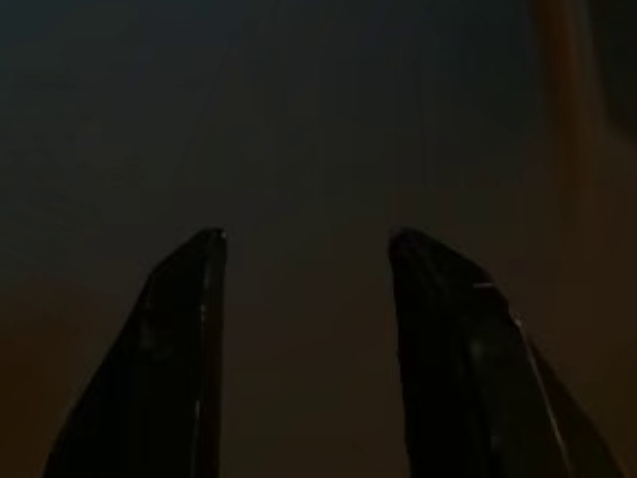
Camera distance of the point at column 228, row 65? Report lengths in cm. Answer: Roughly 16.4 centimetres.
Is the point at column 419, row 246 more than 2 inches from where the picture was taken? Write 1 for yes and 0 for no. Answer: 1
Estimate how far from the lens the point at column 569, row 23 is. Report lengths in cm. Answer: Roughly 20.0 centimetres.
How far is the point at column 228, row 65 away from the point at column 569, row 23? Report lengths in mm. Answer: Roughly 83 millimetres.
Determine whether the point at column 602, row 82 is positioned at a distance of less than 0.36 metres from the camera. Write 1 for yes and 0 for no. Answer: 1
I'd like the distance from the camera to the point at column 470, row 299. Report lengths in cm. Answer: Roughly 9.2 centimetres.
